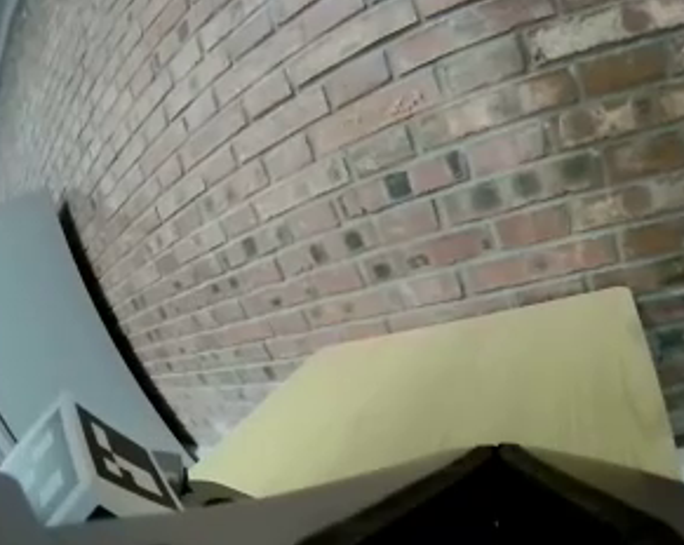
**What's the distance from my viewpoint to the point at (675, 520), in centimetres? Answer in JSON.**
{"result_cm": 3.9}

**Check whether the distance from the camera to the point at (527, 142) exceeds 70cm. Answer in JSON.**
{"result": false}

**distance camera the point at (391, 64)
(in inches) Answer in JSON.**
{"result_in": 19.1}

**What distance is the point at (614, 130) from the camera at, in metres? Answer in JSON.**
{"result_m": 0.336}

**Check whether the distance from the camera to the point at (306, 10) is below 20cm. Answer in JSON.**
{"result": false}

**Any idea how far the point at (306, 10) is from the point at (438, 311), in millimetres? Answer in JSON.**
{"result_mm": 548}

